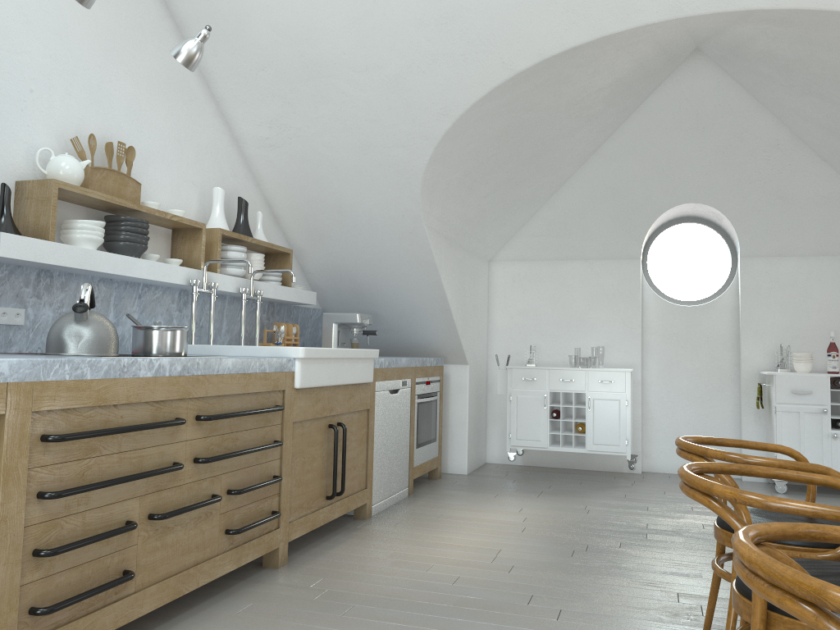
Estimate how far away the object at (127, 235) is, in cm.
357.0
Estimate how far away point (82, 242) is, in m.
3.264
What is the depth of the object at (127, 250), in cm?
356.5
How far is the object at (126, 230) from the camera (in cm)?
357.3
